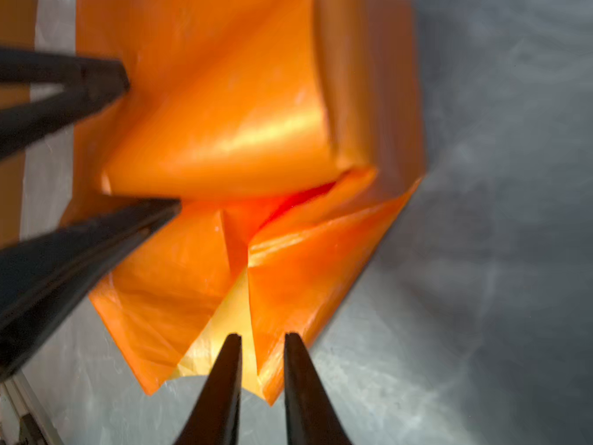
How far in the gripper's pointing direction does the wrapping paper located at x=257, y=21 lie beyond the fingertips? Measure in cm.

Around 1.0 centimeters.

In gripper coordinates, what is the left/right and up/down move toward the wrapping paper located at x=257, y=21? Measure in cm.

Left: 0.2 centimeters, up: 8.8 centimeters.

